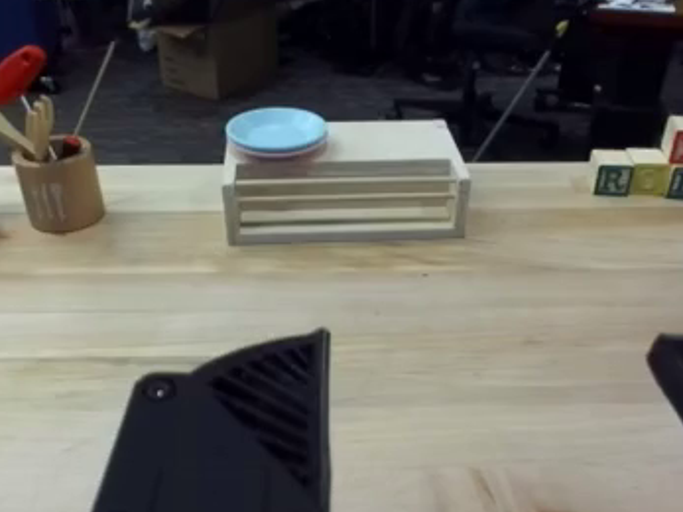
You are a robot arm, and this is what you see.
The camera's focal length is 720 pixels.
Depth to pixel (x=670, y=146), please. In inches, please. Its depth is about 23.7 in.
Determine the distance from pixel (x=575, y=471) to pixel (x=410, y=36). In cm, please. roughly 266.1 cm
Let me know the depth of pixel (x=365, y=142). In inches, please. Roughly 23.1 in from the viewpoint.
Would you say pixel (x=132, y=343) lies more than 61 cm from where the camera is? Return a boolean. false
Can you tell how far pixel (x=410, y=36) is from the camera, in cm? Looks like 284.4 cm.
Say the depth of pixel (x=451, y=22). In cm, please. Roughly 229.7 cm from the viewpoint.
